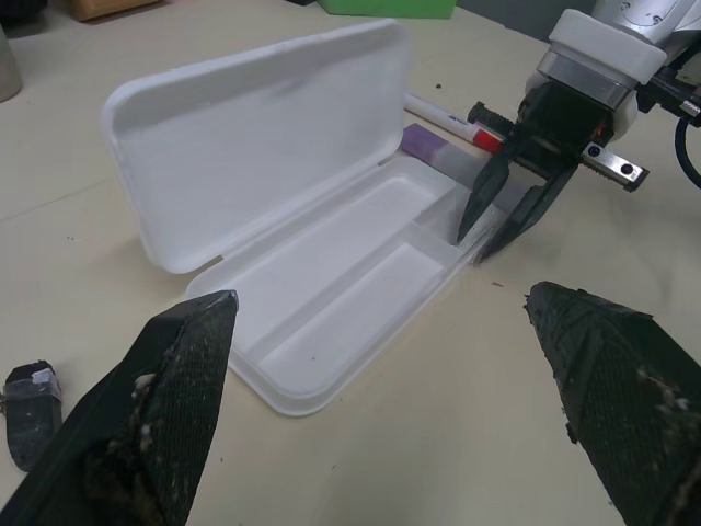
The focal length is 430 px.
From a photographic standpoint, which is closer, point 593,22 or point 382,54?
point 593,22

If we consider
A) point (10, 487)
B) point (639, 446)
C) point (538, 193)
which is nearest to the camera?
point (639, 446)

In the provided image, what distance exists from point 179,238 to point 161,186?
0.091 ft

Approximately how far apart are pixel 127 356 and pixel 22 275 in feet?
0.68

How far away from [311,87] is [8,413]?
20.1cm

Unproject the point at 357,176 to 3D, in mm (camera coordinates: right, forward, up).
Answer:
(2, 301, 63)

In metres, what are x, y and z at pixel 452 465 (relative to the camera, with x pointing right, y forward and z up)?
(0.043, 0.188, -0.086)

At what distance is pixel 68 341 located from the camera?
20.1 cm

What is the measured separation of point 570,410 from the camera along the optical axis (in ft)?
0.28

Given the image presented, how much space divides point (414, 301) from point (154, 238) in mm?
136

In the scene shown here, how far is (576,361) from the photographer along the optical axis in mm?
82

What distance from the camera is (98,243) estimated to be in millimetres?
243

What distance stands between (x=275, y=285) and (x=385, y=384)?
79 mm

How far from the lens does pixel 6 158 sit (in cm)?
28.6

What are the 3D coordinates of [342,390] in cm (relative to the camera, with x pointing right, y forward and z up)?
(-0.6, 20.4, -5.8)

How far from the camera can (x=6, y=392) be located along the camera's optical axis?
0.533 feet

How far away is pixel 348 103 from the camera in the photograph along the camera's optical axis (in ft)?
0.87

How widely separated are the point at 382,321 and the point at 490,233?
0.373 ft

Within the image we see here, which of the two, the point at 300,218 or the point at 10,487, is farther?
the point at 300,218

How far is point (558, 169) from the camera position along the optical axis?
26.5cm

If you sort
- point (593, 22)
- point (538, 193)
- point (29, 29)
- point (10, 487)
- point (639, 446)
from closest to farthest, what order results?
point (639, 446)
point (10, 487)
point (593, 22)
point (538, 193)
point (29, 29)

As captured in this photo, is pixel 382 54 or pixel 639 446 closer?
pixel 639 446

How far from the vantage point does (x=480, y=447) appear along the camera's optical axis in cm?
19.6
